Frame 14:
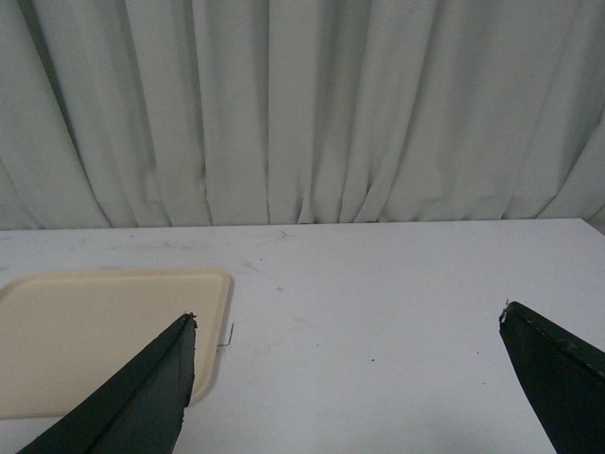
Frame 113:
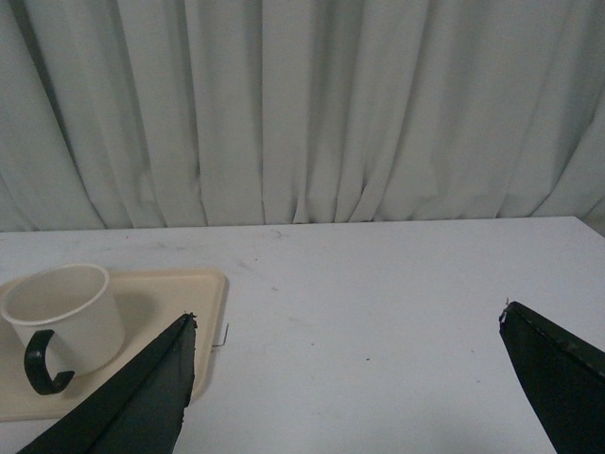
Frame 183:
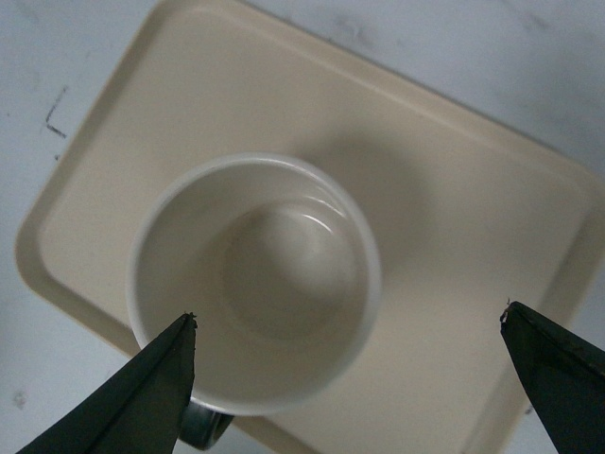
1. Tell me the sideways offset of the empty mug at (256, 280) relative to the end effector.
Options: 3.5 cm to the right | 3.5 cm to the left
3.5 cm to the left
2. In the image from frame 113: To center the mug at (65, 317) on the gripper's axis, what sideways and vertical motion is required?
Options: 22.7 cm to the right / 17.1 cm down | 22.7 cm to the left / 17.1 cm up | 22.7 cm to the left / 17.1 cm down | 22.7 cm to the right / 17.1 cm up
22.7 cm to the left / 17.1 cm down
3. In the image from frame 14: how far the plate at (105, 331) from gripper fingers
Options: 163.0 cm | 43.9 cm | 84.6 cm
43.9 cm
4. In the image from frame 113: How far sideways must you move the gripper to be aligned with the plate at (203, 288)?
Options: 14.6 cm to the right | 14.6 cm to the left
14.6 cm to the left
